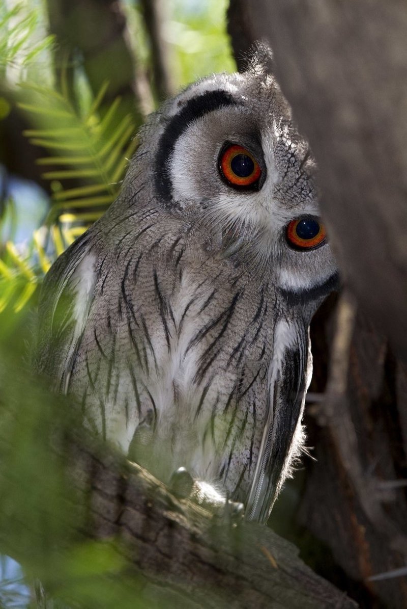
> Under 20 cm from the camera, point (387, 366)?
No.
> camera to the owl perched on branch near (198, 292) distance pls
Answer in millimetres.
Approx. 396 mm.
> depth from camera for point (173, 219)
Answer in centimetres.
Approx. 40.0 cm.
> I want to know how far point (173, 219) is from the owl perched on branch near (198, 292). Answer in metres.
Approx. 0.031 m.
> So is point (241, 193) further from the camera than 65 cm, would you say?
No.
